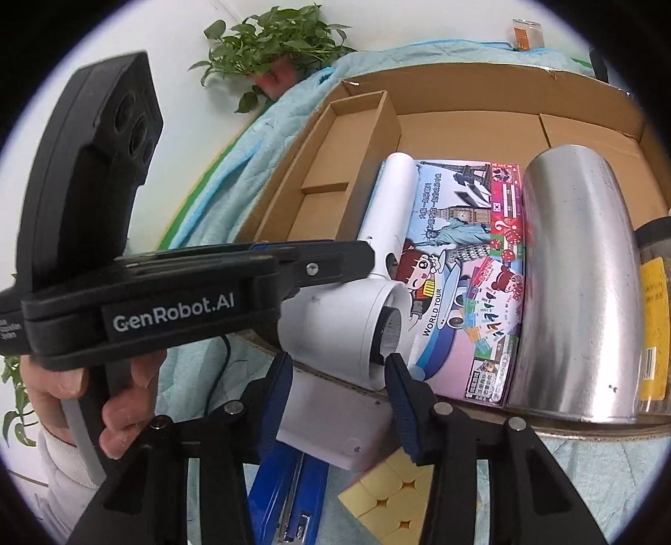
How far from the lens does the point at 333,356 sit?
11.9 cm

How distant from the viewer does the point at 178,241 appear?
1.275 ft

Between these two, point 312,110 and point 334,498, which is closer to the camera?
point 334,498

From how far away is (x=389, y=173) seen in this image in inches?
7.02

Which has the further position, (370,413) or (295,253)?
(370,413)

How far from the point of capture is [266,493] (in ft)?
0.469

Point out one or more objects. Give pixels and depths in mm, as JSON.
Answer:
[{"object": "white box", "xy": [331, 424], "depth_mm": 159}, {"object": "blue stapler", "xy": [289, 495], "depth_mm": 153}, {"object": "barrel", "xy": [344, 327], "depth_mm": 116}, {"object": "yellow cube", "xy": [390, 491], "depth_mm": 102}]

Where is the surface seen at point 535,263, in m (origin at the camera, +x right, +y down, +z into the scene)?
(0.111, -0.015, 0.112)

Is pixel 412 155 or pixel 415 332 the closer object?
pixel 415 332

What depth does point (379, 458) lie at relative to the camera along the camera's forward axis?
140mm

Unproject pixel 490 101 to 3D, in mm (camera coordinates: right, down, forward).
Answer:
(211, -257, 234)

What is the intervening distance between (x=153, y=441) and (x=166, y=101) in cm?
86.7

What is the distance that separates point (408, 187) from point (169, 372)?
0.360 meters

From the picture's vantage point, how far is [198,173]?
678 millimetres

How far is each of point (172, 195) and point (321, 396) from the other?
0.746 meters

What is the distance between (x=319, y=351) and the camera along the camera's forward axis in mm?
122

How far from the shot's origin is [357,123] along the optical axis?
0.860ft

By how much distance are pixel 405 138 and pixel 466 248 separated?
21.2 centimetres
